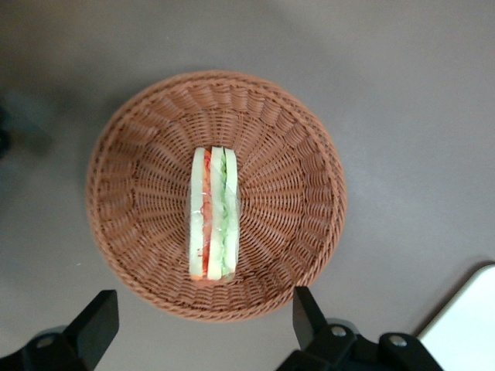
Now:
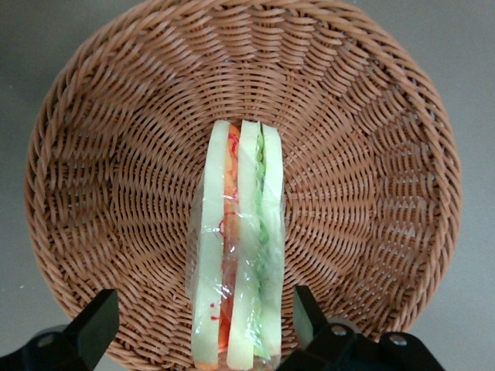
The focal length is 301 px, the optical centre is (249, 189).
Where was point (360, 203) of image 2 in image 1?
[293, 192]
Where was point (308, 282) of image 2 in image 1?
[266, 245]
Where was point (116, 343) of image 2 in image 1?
[145, 289]
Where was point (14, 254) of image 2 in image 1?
[73, 242]
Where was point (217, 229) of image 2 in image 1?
[199, 211]
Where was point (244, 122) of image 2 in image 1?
[213, 148]
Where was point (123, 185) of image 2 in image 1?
[142, 191]
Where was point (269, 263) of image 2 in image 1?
[228, 227]
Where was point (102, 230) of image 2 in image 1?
[130, 221]
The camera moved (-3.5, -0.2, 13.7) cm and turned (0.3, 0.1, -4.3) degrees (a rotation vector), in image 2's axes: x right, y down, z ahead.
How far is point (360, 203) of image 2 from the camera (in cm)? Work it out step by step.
In image 1: (293, 192)
Lens distortion: small
Corrected for the turn = (293, 192) rotated by (-0.3, -0.1, 4.3) degrees = (292, 197)
Shift in x = 292 − 360 = -68 px
Pixels from centre = 292 − 249 = 43 px
Depth = (focal length × move right − pixels from centre × move ahead) / shift = (301 × (-3.5) − 43 × 13.7) / (-68) = (-1053.5 − 589.1) / (-68) = -1642.6 / (-68) = 24.2 cm
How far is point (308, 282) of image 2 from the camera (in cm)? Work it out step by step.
In image 1: (266, 245)
Lens distortion: small
Corrected for the turn = (266, 245) rotated by (-0.3, -0.1, 4.3) degrees = (261, 248)
Shift in x = 261 − 308 = -47 px
Pixels from centre = 261 − 249 = 12 px
Depth = (focal length × move right − pixels from centre × move ahead) / shift = (301 × (-3.5) − 12 × 13.7) / (-47) = (-1053.5 − 164.4) / (-47) = -1217.9 / (-47) = 25.9 cm
